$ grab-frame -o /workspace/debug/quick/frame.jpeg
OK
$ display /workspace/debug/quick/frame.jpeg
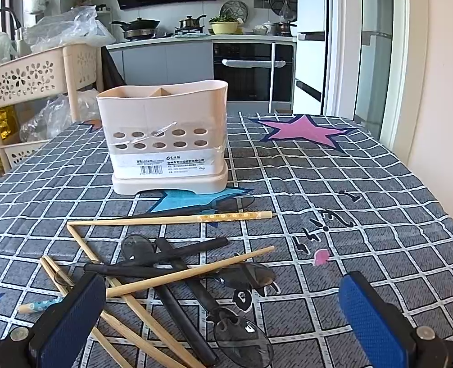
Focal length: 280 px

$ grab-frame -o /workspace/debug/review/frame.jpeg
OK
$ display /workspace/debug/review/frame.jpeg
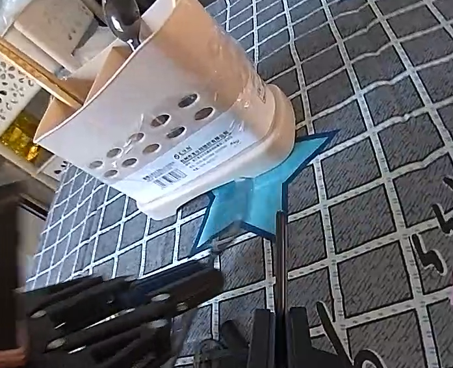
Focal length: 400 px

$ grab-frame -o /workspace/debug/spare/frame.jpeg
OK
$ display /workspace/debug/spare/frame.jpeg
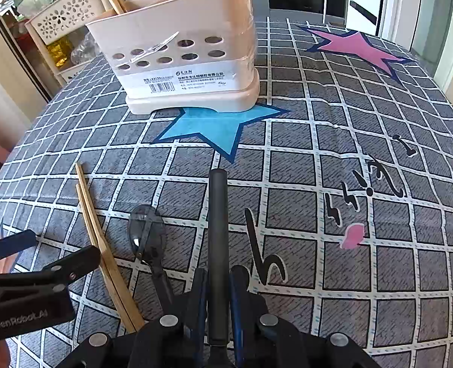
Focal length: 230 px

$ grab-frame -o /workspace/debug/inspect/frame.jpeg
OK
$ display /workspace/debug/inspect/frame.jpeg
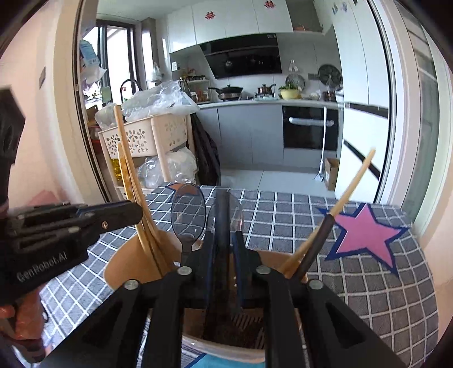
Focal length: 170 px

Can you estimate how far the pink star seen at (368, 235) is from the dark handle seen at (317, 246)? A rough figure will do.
Roughly 29 centimeters.
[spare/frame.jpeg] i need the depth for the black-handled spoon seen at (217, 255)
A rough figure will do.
Roughly 12 centimeters.
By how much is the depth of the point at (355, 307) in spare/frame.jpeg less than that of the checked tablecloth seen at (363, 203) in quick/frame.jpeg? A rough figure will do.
21 centimeters.
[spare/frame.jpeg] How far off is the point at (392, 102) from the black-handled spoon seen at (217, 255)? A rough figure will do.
Roughly 28 centimeters.
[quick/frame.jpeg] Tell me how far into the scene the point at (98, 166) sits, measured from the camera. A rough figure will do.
Roughly 42 centimeters.
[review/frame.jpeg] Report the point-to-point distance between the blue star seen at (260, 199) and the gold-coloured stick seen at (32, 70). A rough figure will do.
Roughly 23 centimeters.
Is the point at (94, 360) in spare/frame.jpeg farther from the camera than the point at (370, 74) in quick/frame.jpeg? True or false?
False.
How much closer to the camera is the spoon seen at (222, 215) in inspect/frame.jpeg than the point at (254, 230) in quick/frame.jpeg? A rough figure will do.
16 centimeters.
